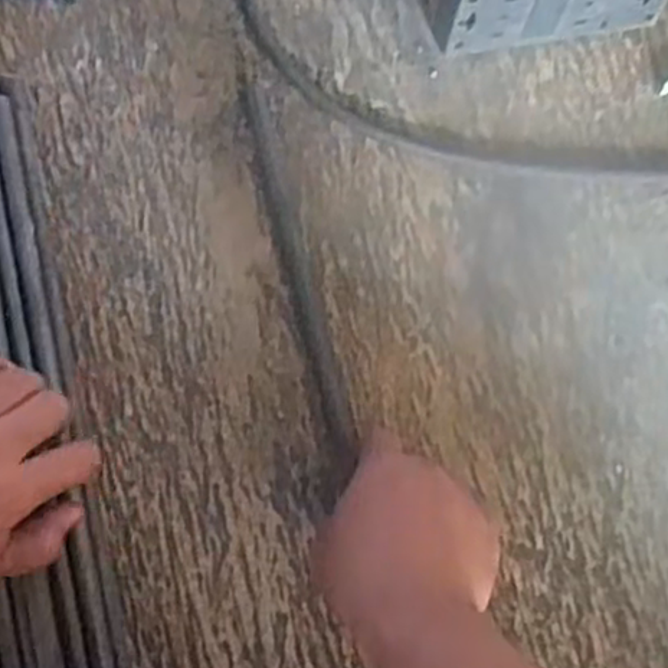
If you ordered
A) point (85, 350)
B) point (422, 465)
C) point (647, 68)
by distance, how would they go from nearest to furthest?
point (422, 465) → point (85, 350) → point (647, 68)

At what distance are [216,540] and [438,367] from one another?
0.526 feet

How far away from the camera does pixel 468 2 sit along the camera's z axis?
538mm

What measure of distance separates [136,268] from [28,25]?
0.494 ft

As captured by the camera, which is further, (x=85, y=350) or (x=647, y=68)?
(x=647, y=68)

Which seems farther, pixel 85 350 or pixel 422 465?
pixel 85 350

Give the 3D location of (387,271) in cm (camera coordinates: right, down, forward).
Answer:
(3.1, -3.6, 56.5)

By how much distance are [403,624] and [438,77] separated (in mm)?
335

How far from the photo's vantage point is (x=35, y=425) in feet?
1.52

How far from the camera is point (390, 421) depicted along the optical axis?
1.823ft

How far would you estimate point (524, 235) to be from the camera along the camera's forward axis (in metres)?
0.58

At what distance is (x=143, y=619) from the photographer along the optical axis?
1.718 feet

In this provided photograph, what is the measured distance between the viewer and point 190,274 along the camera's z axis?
551 mm

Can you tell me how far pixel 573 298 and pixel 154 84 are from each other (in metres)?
0.28

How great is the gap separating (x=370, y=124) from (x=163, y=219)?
13.4 cm

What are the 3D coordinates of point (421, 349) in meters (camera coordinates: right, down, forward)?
(0.050, 0.009, 0.564)

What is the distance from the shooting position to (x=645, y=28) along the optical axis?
1.995 ft

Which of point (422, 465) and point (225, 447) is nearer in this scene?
point (422, 465)

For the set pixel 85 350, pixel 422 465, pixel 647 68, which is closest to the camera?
pixel 422 465

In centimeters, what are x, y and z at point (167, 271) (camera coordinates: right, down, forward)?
(-9.4, -3.5, 54.9)

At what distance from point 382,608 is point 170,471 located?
0.18m

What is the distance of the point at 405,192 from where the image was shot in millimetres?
572

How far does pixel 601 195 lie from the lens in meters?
0.59
